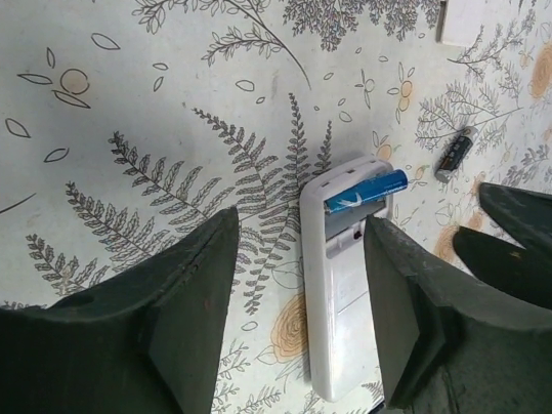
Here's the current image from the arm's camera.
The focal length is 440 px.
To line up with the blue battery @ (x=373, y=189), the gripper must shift right.
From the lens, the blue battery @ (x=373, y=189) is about 8 inches away.
